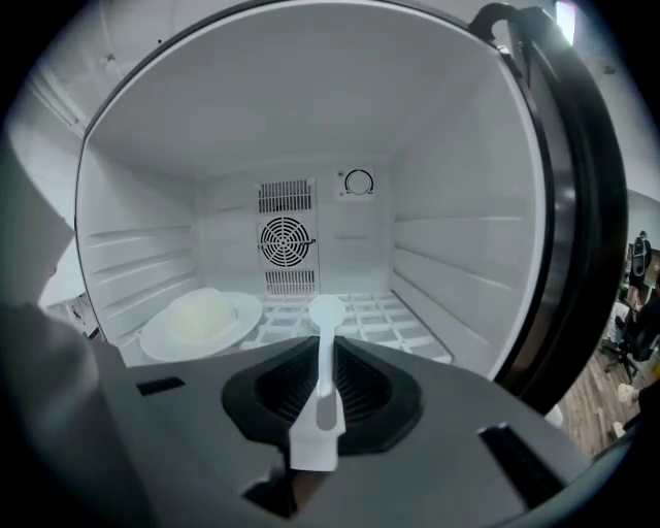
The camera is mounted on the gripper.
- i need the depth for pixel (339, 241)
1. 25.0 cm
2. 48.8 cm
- 1
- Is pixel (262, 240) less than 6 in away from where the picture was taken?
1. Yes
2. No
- 2
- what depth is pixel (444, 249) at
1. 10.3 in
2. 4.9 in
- 2
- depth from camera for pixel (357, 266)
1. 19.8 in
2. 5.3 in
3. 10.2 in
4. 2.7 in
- 3
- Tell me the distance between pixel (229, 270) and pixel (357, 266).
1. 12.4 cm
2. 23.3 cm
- 2
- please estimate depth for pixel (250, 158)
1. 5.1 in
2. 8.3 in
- 2
